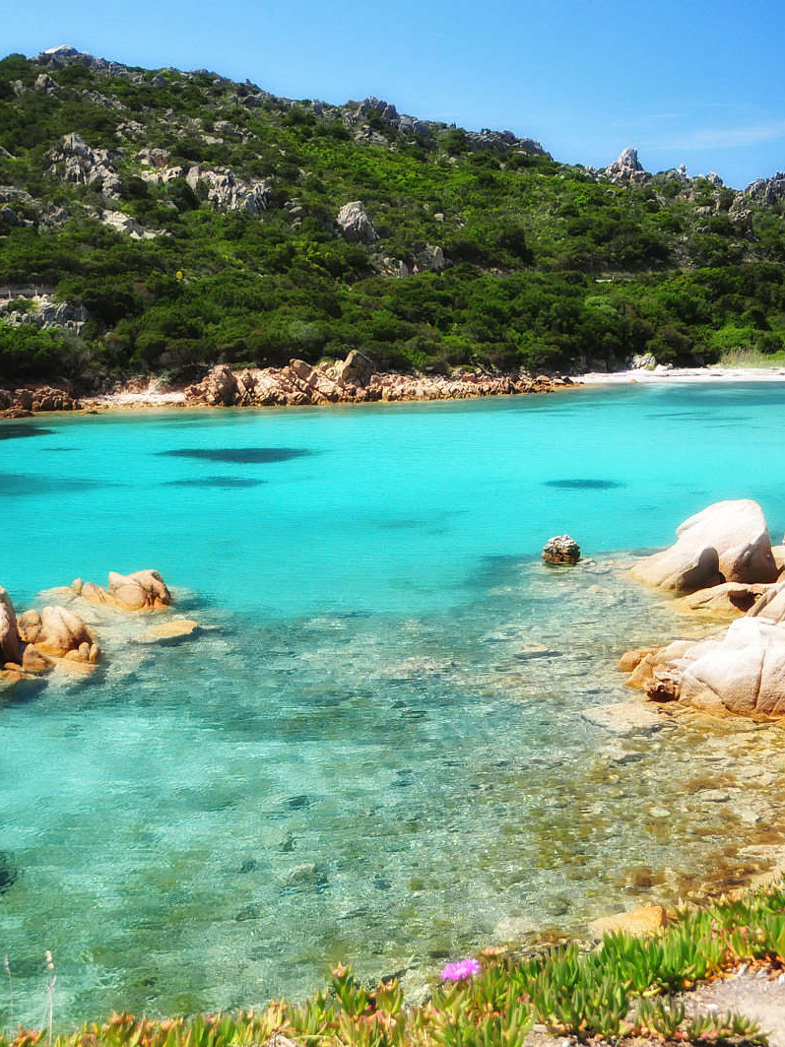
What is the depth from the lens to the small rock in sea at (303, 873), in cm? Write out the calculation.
Edge pixels: (285, 878), (327, 875)
Physical size across the view ≈ 29.2 cm
Apparent size = √((327 − 285)² + (878 − 875)²) = 42 px
Focal length ≈ 980 px
Depth = focal length × physical size ÷ apparent size = 980 × 29.2 ÷ 42 = 681.3 cm
